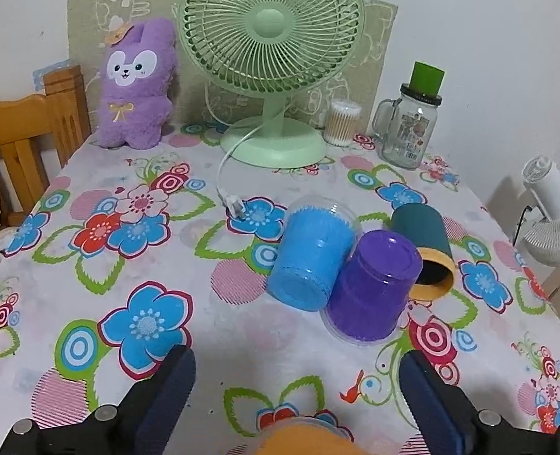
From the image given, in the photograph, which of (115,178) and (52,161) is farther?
(52,161)

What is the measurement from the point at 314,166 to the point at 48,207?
39.2 cm

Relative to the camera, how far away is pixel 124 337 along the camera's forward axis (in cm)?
23.0

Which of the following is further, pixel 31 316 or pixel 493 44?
pixel 493 44

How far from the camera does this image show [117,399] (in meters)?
0.189

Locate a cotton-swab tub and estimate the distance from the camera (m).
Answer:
(341, 122), 0.524 m

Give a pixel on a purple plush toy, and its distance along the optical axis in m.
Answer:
(137,85), 0.424 m

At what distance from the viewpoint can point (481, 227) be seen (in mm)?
417

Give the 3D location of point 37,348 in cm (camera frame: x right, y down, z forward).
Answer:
(-21.6, 9.8, 20.4)

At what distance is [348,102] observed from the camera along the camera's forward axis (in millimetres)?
532

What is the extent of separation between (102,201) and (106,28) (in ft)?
1.128

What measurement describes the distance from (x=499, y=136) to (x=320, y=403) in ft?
2.510

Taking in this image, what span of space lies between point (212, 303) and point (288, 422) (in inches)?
4.82

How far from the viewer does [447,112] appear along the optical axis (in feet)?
1.961

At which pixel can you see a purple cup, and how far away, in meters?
[375, 287], 0.217 meters

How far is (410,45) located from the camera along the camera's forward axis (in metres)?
0.502

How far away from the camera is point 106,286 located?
0.878ft

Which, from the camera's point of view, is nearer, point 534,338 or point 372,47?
point 534,338

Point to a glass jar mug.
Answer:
(410,122)

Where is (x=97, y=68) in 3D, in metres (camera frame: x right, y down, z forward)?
(-0.340, -0.307, 0.468)

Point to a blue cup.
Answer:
[312, 256]

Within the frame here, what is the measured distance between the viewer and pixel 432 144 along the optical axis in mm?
652

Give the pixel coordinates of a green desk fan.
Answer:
(273, 44)
